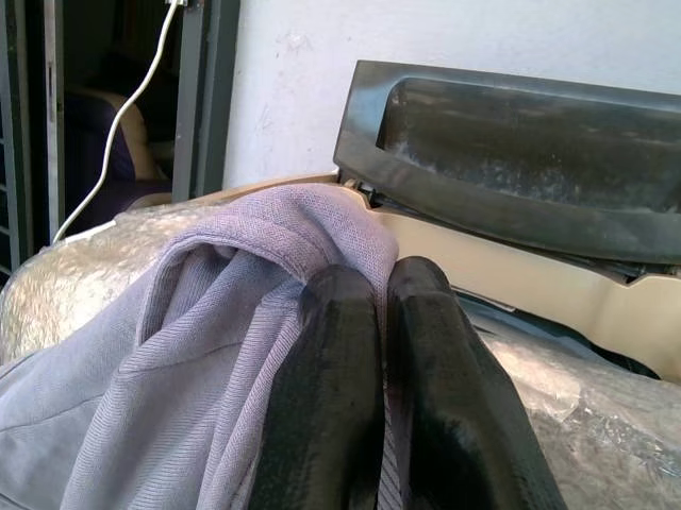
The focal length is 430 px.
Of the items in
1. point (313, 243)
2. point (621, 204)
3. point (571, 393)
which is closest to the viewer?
point (313, 243)

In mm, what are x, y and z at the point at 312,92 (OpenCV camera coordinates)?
(-50, -272, 755)

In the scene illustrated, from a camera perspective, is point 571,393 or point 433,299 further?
point 571,393

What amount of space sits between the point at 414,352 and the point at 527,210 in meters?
0.424

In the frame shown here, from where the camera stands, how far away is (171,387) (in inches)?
4.06

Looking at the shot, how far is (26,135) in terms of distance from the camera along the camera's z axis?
125.1cm

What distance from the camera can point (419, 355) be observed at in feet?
0.214

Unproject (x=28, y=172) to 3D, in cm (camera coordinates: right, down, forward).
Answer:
(-92.9, -22.4, 127.9)

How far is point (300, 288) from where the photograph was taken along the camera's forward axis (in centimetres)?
9.8

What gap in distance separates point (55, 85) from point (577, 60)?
4.536 feet

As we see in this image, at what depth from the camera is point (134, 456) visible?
0.336 feet

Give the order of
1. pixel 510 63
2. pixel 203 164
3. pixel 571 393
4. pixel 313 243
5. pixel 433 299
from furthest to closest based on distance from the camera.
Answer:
pixel 203 164 → pixel 510 63 → pixel 571 393 → pixel 313 243 → pixel 433 299

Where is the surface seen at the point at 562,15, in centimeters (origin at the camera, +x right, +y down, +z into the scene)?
(27.7, -29.1, 53.9)

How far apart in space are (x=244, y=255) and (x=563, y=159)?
16.72 inches

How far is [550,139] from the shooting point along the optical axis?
438 mm

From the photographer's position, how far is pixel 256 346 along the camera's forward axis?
0.098 metres

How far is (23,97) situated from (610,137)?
1.455 metres

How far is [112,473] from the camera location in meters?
0.102

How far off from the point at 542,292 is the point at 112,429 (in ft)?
1.436

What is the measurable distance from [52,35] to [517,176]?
4.575ft

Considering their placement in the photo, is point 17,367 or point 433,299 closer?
point 433,299

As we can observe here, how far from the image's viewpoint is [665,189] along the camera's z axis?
1.294 ft

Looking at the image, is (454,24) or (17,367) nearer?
(17,367)
